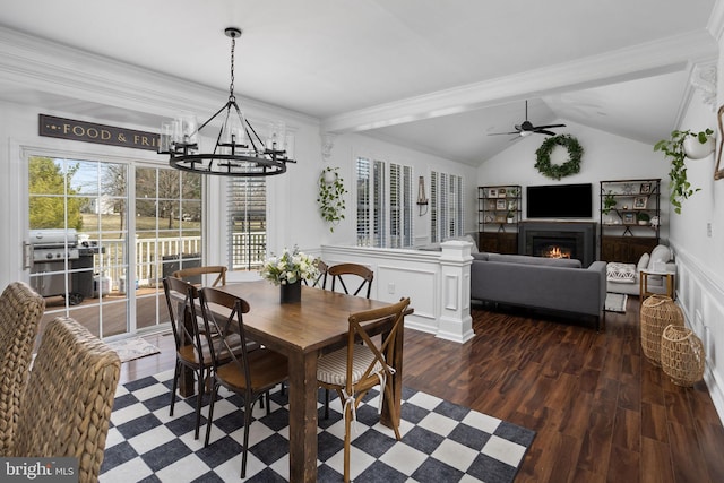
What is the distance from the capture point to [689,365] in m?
2.96

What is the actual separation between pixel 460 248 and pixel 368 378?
229 cm

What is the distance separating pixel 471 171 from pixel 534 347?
6.36m

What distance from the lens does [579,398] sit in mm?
2877

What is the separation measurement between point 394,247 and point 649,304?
3831 millimetres

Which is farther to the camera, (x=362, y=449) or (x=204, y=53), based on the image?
(x=204, y=53)

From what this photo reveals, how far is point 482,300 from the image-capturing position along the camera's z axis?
17.4 ft

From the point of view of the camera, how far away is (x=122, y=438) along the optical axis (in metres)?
2.31

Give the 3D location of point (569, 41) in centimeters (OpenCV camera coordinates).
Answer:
(161, -155, 301)

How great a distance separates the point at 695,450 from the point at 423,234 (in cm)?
553

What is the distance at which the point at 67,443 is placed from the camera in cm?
71

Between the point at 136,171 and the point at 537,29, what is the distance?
3852 mm

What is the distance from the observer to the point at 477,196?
387 inches

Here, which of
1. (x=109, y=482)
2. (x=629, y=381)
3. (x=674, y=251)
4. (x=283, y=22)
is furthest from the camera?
(x=674, y=251)

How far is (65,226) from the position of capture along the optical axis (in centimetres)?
352

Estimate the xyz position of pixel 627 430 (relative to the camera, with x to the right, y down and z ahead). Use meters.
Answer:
(1.68, 1.19, 2.45)

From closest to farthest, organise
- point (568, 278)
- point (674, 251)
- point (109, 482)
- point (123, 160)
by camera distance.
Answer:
point (109, 482) → point (123, 160) → point (568, 278) → point (674, 251)

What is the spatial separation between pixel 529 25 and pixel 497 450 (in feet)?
9.28

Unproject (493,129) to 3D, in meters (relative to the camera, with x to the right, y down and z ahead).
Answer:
(2.64, -2.24, 7.77)

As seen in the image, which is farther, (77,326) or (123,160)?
(123,160)

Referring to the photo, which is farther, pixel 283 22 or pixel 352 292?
pixel 352 292

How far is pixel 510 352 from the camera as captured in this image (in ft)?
12.6

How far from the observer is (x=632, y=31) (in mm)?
2844
